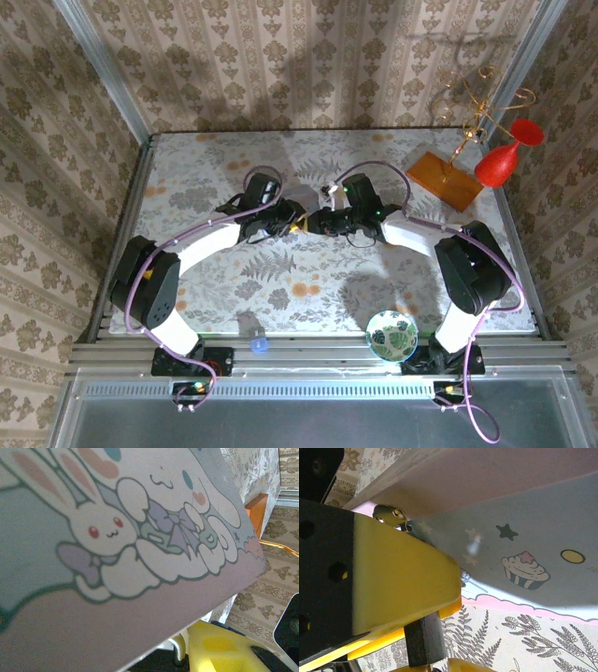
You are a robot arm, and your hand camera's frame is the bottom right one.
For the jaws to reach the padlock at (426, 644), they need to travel 0.1 inches to the left, 0.7 inches up and 0.2 inches back.
